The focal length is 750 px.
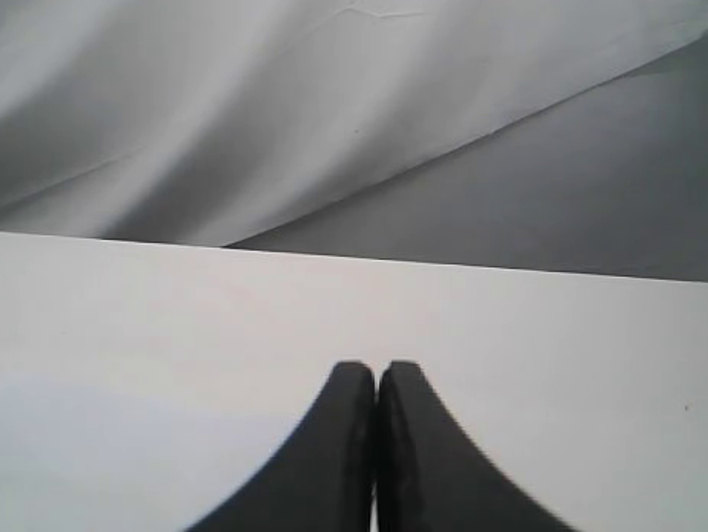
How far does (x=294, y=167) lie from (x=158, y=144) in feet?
0.702

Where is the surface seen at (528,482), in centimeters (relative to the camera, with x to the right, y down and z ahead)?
(10.0, 12.3, 43.5)

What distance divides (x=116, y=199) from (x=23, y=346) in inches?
21.62

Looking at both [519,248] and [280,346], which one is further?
[519,248]

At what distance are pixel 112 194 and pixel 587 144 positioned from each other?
0.705 m

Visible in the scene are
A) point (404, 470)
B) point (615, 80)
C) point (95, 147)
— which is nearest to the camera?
point (404, 470)

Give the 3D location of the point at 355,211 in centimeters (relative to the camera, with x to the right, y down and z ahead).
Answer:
(0.2, -7.6, 104.5)

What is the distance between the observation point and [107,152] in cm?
115.3

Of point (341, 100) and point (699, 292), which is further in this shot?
point (341, 100)

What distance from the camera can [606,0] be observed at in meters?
0.808

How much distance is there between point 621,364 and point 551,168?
435 mm

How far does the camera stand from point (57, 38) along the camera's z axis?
1.079 m

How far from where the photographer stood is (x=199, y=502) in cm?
44.2

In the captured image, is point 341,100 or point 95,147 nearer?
point 341,100

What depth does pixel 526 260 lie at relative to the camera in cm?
98.7

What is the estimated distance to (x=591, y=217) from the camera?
93.2 cm

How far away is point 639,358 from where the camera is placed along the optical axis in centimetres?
54.2

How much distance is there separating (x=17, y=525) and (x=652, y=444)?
1.216ft

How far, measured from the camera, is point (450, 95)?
36.49 inches

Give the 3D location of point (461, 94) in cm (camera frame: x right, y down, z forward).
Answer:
(13.2, -21.2, 92.1)

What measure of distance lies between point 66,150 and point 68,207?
0.095 m

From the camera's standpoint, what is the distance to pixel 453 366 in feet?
1.820

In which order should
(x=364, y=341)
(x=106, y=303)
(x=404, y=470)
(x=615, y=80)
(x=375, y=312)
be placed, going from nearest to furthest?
(x=404, y=470)
(x=364, y=341)
(x=375, y=312)
(x=106, y=303)
(x=615, y=80)
